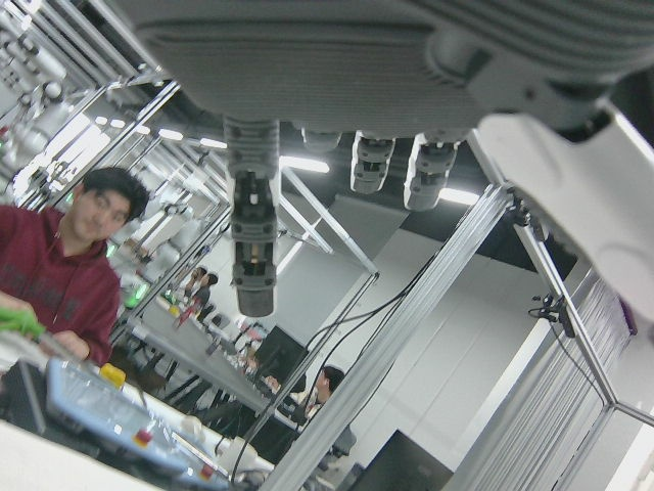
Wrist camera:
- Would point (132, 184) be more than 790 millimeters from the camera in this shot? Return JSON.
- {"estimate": true}
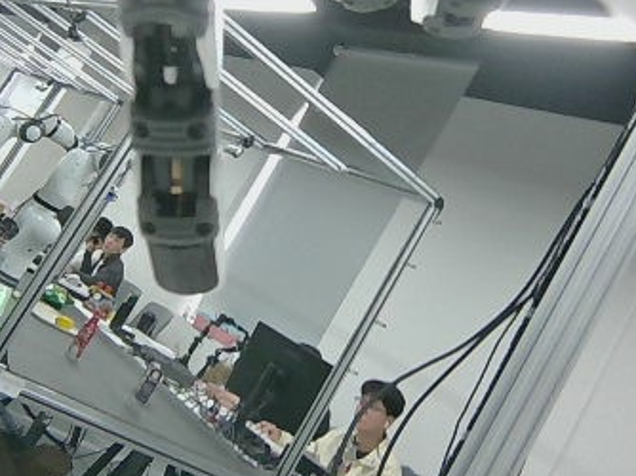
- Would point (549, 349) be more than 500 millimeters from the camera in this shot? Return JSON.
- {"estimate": true}
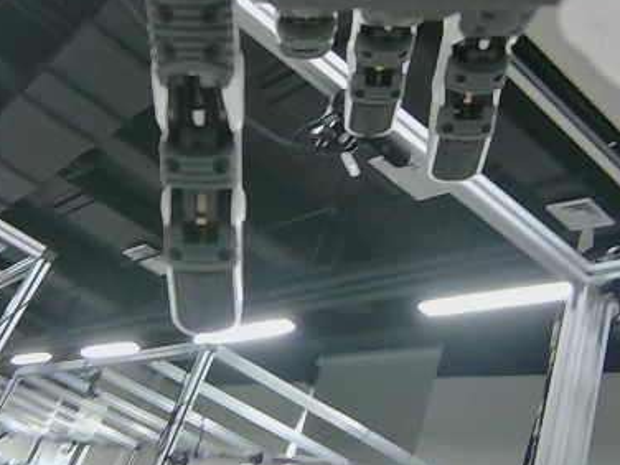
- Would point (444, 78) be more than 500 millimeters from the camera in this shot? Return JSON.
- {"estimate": false}
